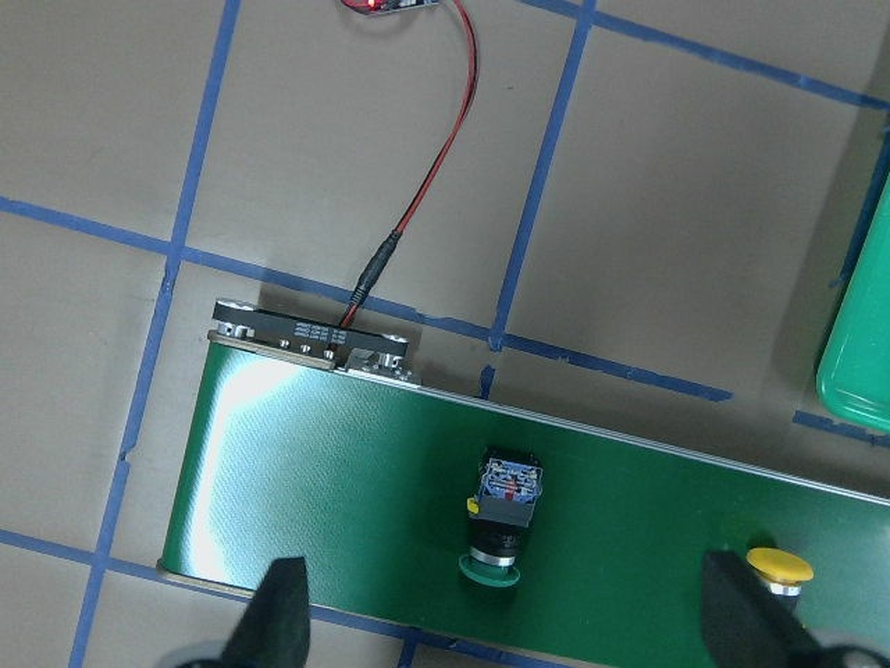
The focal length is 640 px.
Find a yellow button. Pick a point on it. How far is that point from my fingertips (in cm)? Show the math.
Where the fingertips would meet: at (498, 568), depth ≈ 16.0 cm
Yellow button: at (780, 567), depth ≈ 41.2 cm
Forward = object depth − fingertip depth = 41.2 − 16.0 = 25.2 cm
Right of the fingertips ≈ 20.0 cm
Down from the fingertips ≈ 9.0 cm
Total distance = √(forward² + right² + down²) = √(25.2² + 20.0² + 9.0²) = 33.4 cm
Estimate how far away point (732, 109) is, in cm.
46.9
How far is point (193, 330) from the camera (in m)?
0.47
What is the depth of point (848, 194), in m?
0.48
